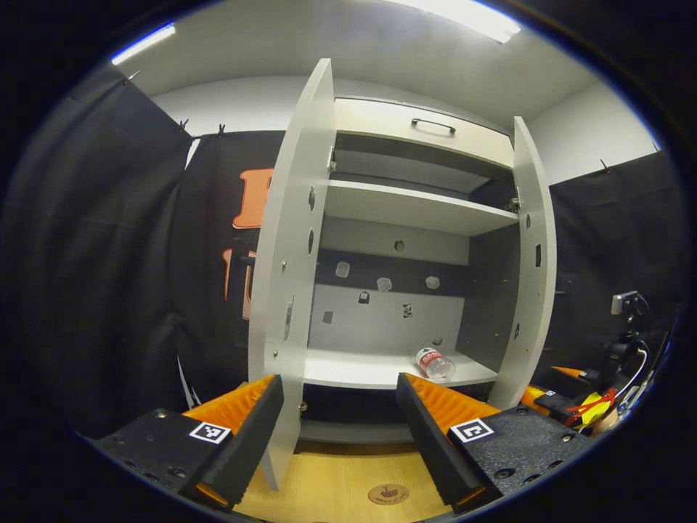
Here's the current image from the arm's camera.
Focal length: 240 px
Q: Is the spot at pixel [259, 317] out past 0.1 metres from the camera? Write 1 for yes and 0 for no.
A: 1
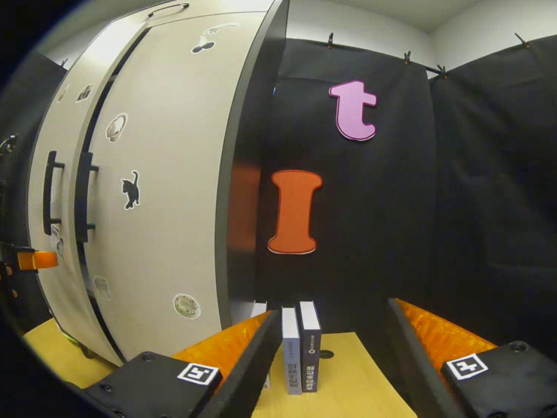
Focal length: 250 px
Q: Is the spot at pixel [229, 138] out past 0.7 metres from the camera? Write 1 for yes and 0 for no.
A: 0
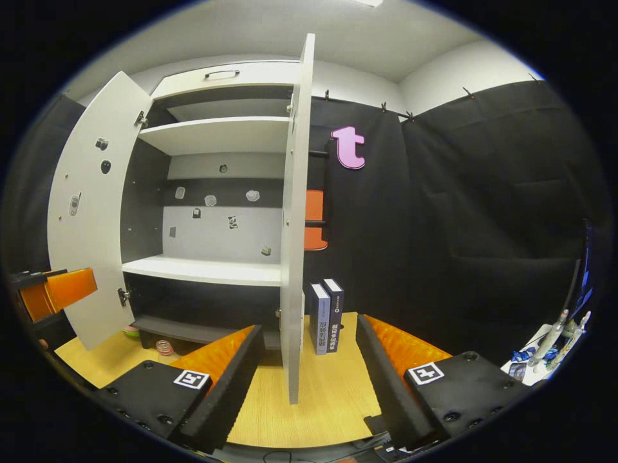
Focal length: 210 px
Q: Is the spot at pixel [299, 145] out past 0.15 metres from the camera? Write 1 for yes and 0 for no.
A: 1
